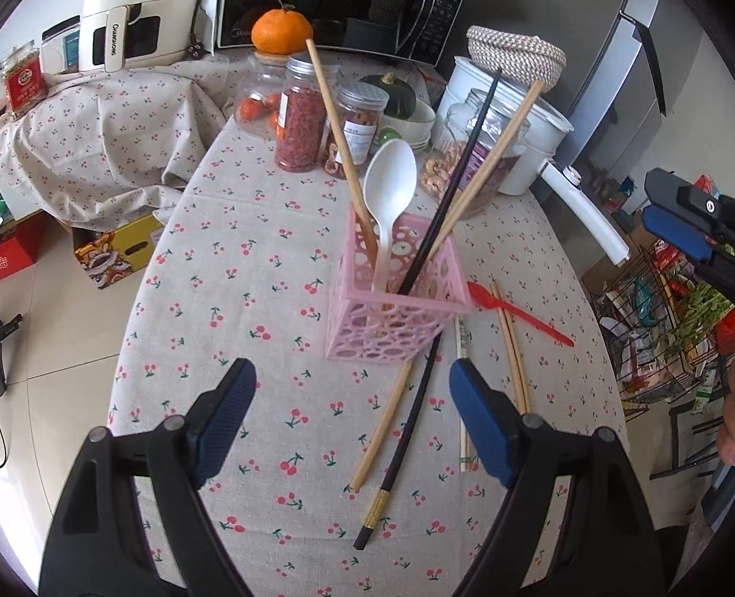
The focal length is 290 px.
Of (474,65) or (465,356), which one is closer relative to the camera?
(465,356)

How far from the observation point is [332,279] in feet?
0.879

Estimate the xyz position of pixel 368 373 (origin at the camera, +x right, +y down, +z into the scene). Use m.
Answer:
(0.001, 0.061, 0.231)

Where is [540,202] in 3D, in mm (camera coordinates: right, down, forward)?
(407, -218, 568)

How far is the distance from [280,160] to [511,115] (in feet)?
0.953

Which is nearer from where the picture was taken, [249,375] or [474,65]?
[249,375]

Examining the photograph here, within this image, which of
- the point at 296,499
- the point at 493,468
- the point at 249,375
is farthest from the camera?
the point at 296,499

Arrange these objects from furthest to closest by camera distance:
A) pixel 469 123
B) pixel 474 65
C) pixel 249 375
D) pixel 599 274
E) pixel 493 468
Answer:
1. pixel 599 274
2. pixel 474 65
3. pixel 469 123
4. pixel 249 375
5. pixel 493 468

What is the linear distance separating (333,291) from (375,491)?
0.173 metres

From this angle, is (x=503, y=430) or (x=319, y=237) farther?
(x=319, y=237)

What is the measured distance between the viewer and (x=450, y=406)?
0.765 feet

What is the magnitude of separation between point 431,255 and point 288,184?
20.8 centimetres

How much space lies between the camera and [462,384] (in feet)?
0.337

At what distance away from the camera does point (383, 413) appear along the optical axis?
216 millimetres

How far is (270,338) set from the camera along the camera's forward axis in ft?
0.730

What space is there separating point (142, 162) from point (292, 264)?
1.364ft

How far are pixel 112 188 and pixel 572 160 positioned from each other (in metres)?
0.921

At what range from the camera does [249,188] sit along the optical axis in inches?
11.72

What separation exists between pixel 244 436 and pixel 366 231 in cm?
16.6

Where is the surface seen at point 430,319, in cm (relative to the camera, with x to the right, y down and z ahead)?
(3.9, 1.3, 17.7)

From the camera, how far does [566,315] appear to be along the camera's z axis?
1.126 feet

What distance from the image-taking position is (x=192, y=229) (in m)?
0.248

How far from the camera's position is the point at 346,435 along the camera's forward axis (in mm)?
199
